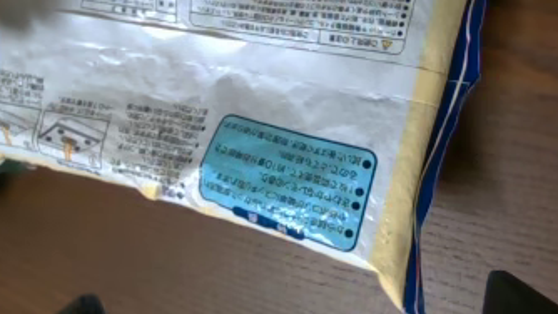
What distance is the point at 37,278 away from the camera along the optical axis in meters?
0.320

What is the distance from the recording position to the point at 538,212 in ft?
0.641

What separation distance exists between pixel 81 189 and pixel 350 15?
186mm

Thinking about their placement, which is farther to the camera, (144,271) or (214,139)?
(144,271)

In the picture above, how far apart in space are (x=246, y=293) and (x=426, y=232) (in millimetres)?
92

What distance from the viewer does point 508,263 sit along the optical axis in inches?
8.03

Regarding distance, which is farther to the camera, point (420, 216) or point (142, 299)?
point (142, 299)

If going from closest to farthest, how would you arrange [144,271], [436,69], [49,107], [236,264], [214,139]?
[436,69]
[214,139]
[49,107]
[236,264]
[144,271]

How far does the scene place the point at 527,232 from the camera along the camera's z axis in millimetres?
199

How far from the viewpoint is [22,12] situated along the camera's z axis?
8.20 inches

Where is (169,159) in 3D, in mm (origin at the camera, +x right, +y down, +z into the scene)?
(-40, 1, 198)

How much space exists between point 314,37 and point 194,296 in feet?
0.512

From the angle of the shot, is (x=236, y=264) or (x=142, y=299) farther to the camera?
(x=142, y=299)

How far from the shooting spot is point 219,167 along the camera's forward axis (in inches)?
7.37

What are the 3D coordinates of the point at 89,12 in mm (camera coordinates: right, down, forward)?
(-71, -54, 201)

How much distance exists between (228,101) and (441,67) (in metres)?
0.073

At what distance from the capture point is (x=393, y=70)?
163mm

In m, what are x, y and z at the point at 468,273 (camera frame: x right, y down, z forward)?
(0.073, 0.045, 0.211)

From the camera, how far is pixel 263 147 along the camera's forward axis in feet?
0.596

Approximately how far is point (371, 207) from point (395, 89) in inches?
1.45

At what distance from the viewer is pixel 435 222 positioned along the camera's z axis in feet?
0.698

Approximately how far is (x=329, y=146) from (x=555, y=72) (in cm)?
8.3

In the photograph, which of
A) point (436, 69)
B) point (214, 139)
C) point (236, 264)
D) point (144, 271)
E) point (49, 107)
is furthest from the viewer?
point (144, 271)
